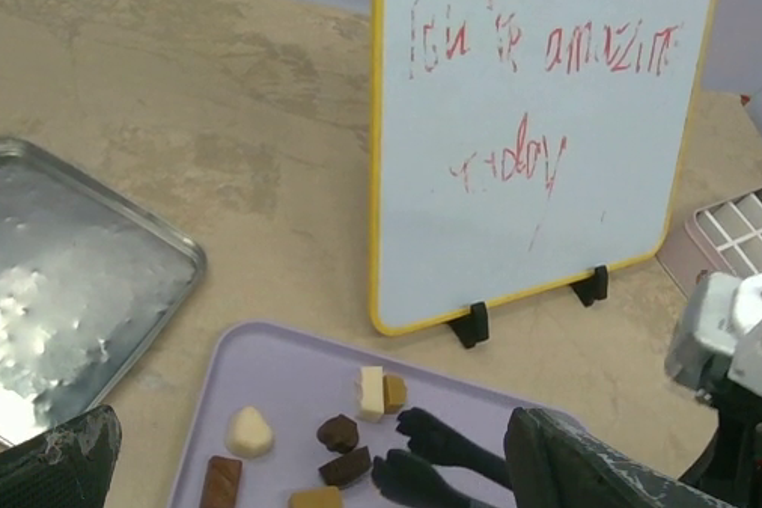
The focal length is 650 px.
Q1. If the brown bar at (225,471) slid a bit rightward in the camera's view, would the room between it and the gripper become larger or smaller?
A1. smaller

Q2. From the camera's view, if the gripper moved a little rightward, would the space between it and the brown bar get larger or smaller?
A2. larger

